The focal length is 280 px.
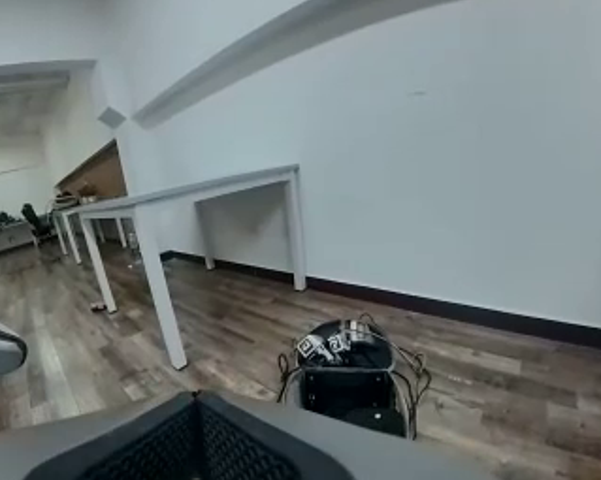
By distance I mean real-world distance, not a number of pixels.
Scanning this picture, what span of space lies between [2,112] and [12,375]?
5.26 metres

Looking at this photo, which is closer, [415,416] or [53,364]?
[415,416]

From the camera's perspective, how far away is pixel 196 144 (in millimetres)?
1986

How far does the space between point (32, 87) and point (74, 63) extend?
2026 mm

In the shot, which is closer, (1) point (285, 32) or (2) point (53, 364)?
(2) point (53, 364)

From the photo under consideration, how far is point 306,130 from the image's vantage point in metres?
1.49

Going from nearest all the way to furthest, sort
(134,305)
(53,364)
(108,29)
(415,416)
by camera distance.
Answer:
1. (415,416)
2. (53,364)
3. (134,305)
4. (108,29)

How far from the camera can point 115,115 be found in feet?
7.02

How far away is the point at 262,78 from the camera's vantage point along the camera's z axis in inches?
59.65

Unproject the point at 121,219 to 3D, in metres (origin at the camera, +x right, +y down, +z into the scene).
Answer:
(-2.356, -0.309, 3.264)

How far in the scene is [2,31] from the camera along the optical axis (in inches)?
45.72

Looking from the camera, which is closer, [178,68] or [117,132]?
[178,68]

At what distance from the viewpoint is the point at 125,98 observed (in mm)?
2127

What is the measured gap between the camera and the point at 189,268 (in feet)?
7.66

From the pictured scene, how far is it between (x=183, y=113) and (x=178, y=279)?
1.32m

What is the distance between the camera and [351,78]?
1270mm

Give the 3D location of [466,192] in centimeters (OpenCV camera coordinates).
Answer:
(68.2, -19.0, 116.3)

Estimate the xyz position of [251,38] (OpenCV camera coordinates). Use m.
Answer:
(-0.195, -1.080, 1.346)

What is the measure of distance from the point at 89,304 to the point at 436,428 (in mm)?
2199

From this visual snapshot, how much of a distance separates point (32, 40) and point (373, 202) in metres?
2.90

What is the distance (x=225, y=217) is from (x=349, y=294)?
3.371ft

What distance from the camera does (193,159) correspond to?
6.765 ft

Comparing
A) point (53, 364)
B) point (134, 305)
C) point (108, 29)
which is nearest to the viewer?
point (53, 364)
